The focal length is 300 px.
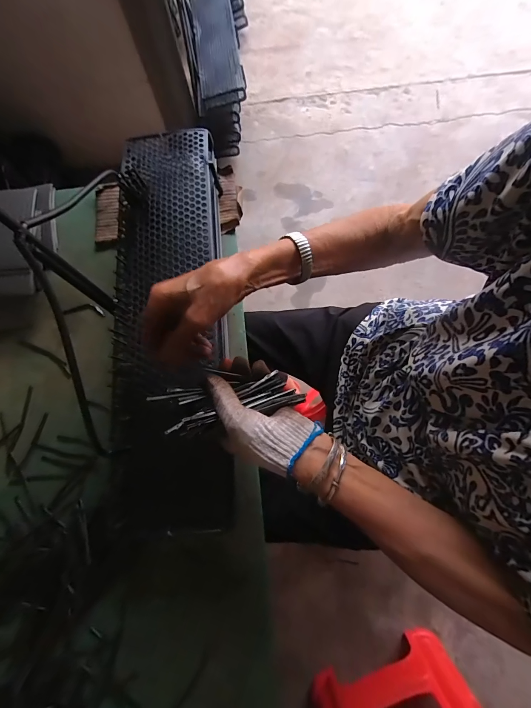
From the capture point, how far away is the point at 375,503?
274 millimetres

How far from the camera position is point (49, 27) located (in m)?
0.973

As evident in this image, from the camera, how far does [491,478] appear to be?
0.805ft

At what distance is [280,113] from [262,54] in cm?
54.2

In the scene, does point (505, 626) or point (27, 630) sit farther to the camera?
point (27, 630)

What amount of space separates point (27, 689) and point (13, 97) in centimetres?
157.3

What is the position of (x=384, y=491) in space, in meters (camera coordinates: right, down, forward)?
(0.111, 0.128, 0.282)

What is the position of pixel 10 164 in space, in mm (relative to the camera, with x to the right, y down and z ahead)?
(-772, -575, 919)

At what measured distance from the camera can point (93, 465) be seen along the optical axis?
450 mm

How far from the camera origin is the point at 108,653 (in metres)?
0.383

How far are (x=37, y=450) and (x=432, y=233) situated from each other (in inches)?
23.33

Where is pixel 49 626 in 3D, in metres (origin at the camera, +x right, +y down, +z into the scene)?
(-0.274, 0.346, 0.386)

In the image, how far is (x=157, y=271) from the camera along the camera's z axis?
1.443 ft

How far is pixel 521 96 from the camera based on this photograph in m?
1.369

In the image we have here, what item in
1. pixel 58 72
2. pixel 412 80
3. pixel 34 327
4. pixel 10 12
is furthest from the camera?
pixel 412 80

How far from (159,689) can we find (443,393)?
50.1 centimetres

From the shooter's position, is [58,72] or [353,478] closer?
[353,478]

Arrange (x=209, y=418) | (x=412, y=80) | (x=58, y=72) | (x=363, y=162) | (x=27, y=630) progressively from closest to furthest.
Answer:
(x=209, y=418) → (x=27, y=630) → (x=58, y=72) → (x=363, y=162) → (x=412, y=80)

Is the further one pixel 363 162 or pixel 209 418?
pixel 363 162

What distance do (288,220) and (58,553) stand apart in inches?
49.65

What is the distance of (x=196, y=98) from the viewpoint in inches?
44.99

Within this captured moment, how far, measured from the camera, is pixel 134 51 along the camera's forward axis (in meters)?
1.085

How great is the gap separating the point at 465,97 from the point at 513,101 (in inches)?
8.13
